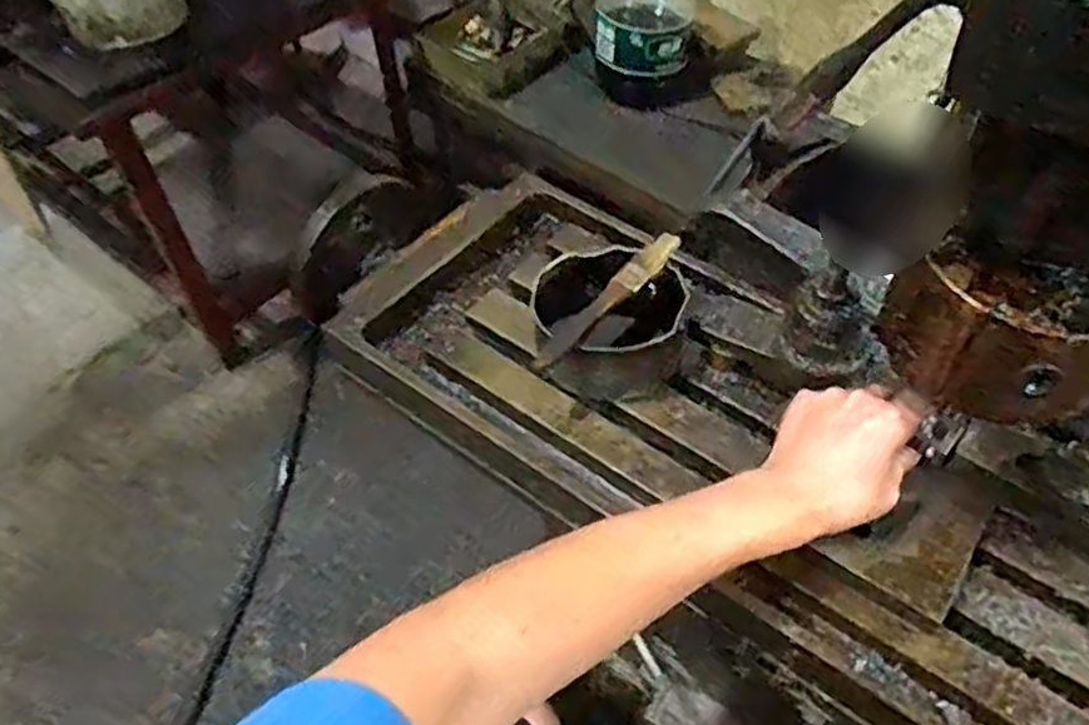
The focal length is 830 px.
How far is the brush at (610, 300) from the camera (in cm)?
57.9
